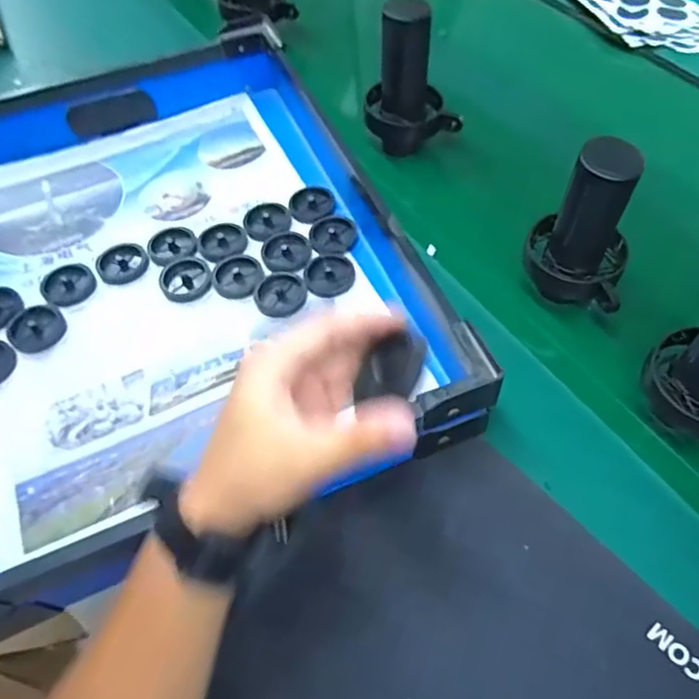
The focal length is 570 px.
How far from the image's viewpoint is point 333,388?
0.334m

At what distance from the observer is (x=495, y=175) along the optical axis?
1020mm

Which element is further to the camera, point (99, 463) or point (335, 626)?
point (99, 463)

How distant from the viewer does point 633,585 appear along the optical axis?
1.329 ft

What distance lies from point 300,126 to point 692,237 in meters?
0.619

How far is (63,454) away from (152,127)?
45.5 centimetres

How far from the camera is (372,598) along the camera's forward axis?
415 millimetres

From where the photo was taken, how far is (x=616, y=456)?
48.4cm

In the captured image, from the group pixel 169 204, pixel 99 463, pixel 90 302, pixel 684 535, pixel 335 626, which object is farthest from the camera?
pixel 169 204

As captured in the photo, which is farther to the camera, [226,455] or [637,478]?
[637,478]

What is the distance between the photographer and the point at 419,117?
2.301 feet

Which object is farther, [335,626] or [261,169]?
[261,169]

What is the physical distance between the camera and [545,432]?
1.686 feet

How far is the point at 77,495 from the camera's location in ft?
1.636

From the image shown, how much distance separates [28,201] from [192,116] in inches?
8.91

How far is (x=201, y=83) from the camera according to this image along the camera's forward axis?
78.9cm

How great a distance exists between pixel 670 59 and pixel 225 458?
883 millimetres

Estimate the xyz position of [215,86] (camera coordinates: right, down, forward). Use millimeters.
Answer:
(-168, -340, 796)

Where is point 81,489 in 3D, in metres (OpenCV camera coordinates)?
(-0.224, 0.123, 0.502)

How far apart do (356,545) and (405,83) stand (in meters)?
0.519

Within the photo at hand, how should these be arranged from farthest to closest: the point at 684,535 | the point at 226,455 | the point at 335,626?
the point at 684,535 → the point at 335,626 → the point at 226,455

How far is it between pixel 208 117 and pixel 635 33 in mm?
620

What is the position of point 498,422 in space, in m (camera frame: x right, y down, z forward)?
(0.145, 0.073, 0.531)
